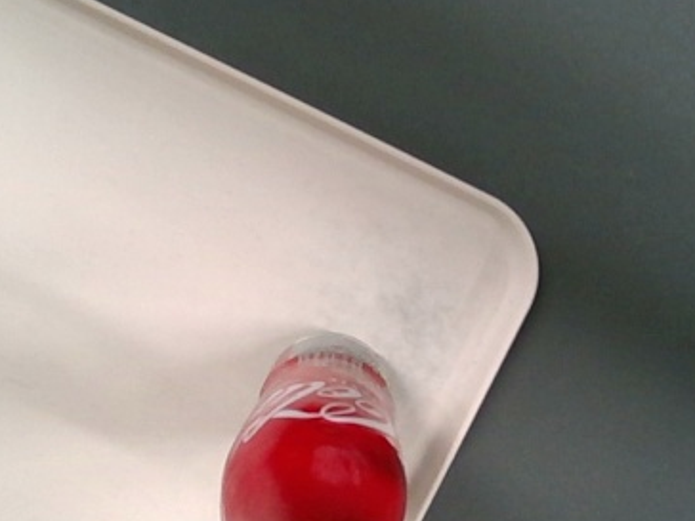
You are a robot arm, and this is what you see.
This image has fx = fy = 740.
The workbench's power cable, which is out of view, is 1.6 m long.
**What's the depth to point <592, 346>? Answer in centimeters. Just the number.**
32.3

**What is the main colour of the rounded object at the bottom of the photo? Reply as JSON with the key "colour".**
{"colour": "red"}

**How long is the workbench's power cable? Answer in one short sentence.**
The workbench's power cable is 1.6 m long.

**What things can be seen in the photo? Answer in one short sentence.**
A bottle lies on a pale tray, which is on a dark surface.

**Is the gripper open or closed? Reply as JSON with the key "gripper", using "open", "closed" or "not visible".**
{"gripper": "not visible"}

